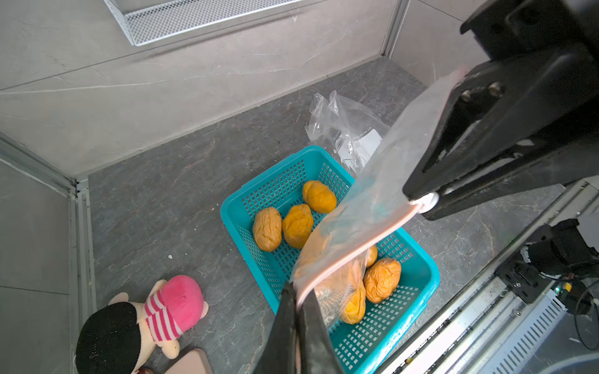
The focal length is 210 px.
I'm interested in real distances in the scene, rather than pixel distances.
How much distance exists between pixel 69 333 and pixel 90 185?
0.321 m

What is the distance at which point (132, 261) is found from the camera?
1.519ft

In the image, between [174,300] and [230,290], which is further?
[230,290]

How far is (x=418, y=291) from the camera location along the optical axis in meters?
0.347

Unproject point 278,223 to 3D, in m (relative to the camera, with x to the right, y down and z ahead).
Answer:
(-0.044, 0.092, 0.460)

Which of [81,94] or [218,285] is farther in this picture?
[81,94]

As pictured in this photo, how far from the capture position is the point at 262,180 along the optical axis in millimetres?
451

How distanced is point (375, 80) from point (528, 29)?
30.96 inches

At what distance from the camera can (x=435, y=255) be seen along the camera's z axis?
0.475 metres

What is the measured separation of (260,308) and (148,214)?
0.351 metres

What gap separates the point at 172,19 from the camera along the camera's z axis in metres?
0.417

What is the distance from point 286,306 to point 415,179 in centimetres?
8.8

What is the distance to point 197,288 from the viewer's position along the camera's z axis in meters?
0.406

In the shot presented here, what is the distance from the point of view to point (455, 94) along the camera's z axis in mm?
119

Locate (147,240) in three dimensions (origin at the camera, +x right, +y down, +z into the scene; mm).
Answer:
(-352, 135, 486)

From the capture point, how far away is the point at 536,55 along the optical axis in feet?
0.301

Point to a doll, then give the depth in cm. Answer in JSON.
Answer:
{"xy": [142, 320], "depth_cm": 35.4}
